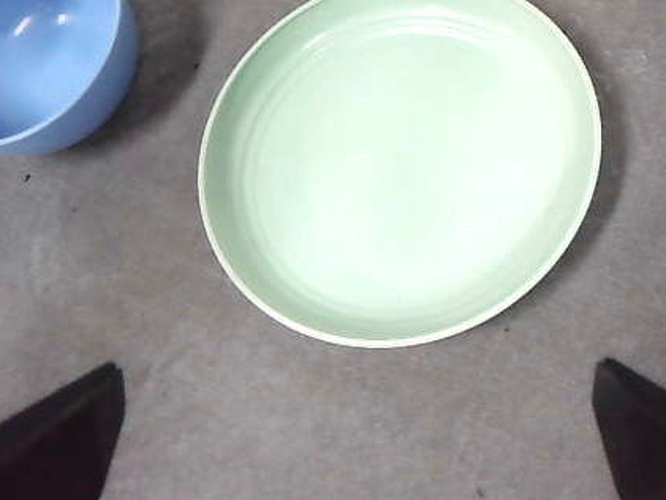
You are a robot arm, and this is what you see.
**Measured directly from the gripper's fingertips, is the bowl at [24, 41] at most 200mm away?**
no

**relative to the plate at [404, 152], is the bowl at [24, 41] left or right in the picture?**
left

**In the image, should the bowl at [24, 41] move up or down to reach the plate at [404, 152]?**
down

